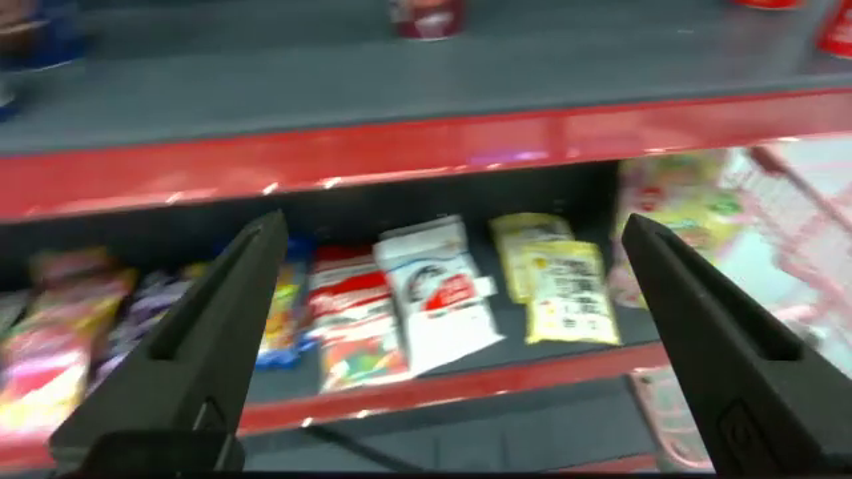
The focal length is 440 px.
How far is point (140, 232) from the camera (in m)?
0.716
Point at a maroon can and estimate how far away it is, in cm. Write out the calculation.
Position in the image: (433, 21)
Opposite edges: (392, 19), (462, 19)
Span in the image = 462 − 392 = 70 px
Real span ≈ 6.7 cm
Distance = focal length × real span / span in the image = 440 × 6.7 / 70 = 42.1 cm
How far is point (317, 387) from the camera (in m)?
0.607
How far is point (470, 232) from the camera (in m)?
0.808
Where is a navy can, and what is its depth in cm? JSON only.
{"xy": [43, 40], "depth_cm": 36.9}
